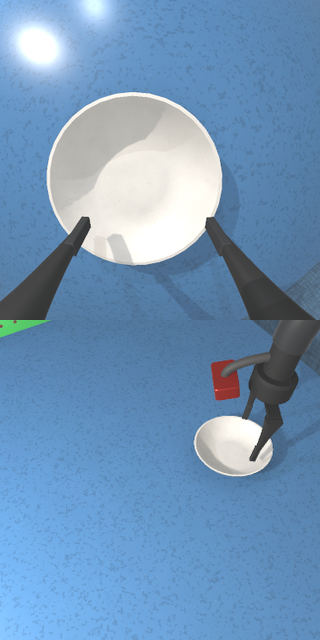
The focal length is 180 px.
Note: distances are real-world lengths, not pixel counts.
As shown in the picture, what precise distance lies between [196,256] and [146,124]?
14.7cm

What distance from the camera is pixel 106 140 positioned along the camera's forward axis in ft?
0.49

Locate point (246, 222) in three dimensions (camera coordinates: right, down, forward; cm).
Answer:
(9.7, 6.7, 17.2)

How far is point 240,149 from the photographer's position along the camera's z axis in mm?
165

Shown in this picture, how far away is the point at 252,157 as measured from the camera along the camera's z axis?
16.6 centimetres

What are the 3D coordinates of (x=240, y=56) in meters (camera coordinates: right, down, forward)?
(0.088, -0.115, 0.157)

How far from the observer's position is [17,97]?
14.4 centimetres

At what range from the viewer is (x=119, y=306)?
17.2 cm

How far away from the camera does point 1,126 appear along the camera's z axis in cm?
14.4

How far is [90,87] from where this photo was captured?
15.0cm

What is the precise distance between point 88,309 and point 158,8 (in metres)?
0.39

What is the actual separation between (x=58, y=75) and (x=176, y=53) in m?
0.12

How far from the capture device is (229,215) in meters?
0.17

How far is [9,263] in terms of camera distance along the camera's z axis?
0.514 ft

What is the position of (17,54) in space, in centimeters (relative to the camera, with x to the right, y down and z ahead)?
(-16.7, -13.7, 13.8)

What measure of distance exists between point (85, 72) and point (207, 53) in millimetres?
122

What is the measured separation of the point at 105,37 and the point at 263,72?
6.77 inches
